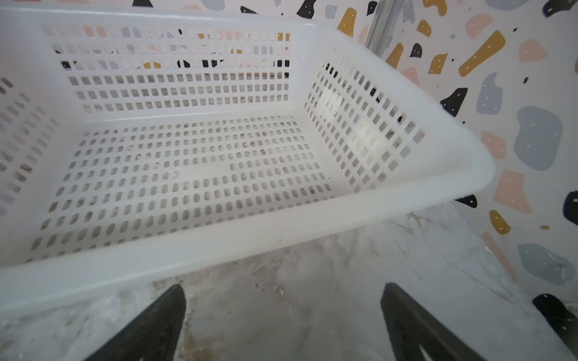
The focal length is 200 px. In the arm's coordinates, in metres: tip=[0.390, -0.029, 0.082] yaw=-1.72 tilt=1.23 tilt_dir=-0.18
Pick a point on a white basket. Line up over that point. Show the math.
White basket: at (179, 124)
Going straight down, the gripper lands at: (276, 324)
Offset right in the picture ≈ -0.130 m
Offset up in the picture ≈ 0.191 m
Picture right, in the arm's axes = (cos(yaw), sin(yaw)) = (cos(-1.72), sin(-1.72)) = (-0.149, -0.989)
Picture up, in the arm's axes = (-sin(yaw), cos(yaw)) = (0.989, -0.149)
Move = offset right · picture right + offset up · picture up = -0.130 · (-0.149, -0.989) + 0.191 · (0.989, -0.149) = (0.208, 0.100) m
New position = tip + move = (0.390, -0.029) + (0.208, 0.100) = (0.598, 0.071) m
Distance to move = √(0.208² + 0.100²) = 0.231 m
Lined up already (within 0.02 m)? 0.231 ≥ 0.02, so no
